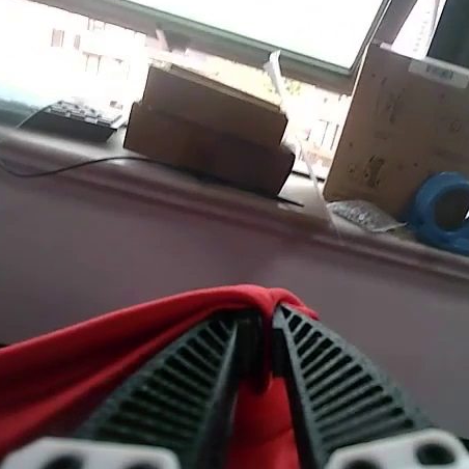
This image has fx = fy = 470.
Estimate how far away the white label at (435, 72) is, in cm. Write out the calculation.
Real size ≈ 7.1 cm
Edges: (410, 65), (468, 82)
Size in the image = √((468 - 410)² + (82 - 65)²) = 60 px
Distance = focal length × real size / size in the image = 470 × 7.1 / 60 = 55.6 cm
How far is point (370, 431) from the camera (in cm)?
8.3
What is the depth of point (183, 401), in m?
0.094
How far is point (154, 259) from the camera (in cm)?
59.2
